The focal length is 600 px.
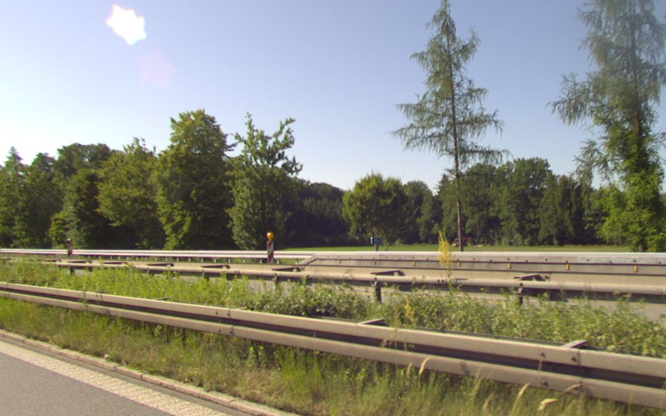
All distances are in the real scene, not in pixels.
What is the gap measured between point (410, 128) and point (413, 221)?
6329mm

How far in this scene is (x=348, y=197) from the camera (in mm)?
28641

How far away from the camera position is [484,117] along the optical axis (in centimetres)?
2259

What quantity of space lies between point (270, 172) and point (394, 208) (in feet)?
24.4

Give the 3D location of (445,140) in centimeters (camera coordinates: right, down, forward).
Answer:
(453, -264, 2399)

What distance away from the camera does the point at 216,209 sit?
37.5m

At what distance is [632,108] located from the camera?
18.5m

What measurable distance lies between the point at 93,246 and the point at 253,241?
79.8 ft

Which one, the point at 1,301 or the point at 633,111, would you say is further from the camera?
the point at 633,111

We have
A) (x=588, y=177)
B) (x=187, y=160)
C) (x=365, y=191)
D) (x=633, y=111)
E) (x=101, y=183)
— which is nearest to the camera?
(x=633, y=111)

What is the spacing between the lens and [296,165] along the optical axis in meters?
33.5

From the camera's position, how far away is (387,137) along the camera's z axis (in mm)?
25267

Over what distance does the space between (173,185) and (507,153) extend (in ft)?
78.2

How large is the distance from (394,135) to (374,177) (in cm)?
481

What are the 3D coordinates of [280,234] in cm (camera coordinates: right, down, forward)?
(-289, 146, 3401)

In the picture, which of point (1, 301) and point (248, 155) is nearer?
point (1, 301)

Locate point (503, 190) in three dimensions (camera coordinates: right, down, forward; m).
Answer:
(7.09, -0.72, 24.43)

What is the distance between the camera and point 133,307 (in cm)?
844

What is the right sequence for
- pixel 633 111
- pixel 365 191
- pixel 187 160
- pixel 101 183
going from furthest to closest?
pixel 101 183 > pixel 187 160 > pixel 365 191 > pixel 633 111

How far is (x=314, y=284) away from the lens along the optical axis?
8.20 meters

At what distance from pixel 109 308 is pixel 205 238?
2898 cm

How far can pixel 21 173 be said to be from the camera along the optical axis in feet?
223

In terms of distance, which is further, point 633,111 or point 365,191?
point 365,191
